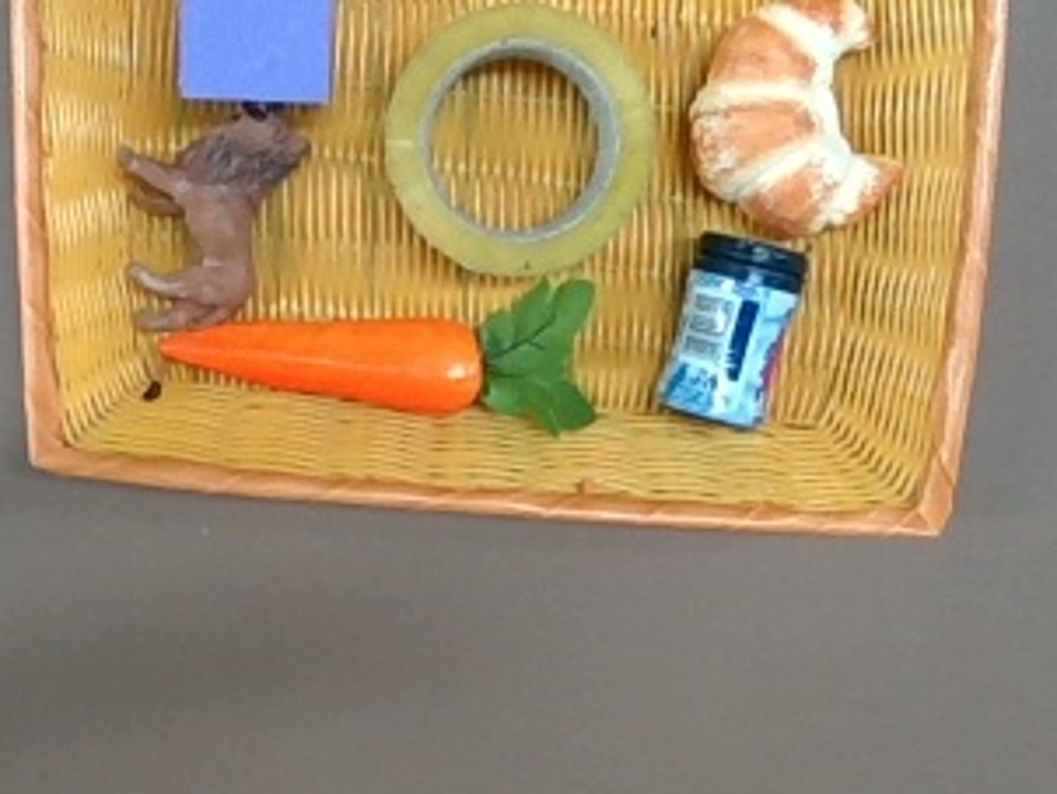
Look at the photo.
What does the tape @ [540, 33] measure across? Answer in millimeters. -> 113 mm.
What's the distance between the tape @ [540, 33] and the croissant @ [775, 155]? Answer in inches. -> 4.4 in.
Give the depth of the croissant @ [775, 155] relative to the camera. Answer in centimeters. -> 55.7 cm.
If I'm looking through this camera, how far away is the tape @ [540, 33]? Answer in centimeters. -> 57.1 cm.
